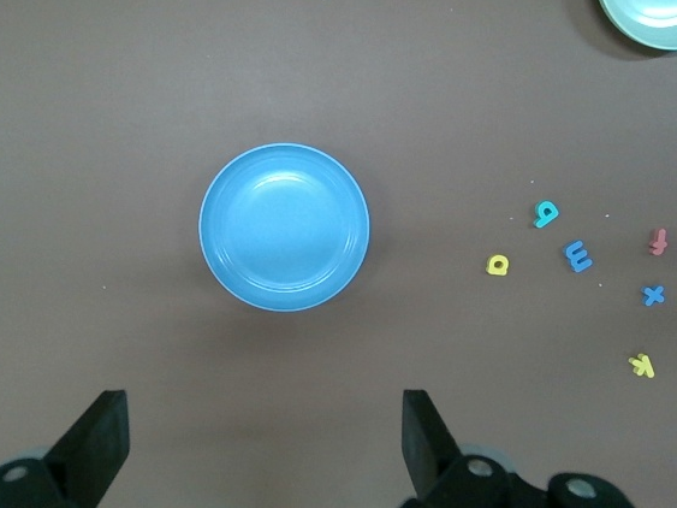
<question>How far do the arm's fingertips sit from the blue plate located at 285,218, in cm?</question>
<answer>39.9 centimetres</answer>
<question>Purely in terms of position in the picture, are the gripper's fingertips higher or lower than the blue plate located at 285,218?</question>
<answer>lower</answer>
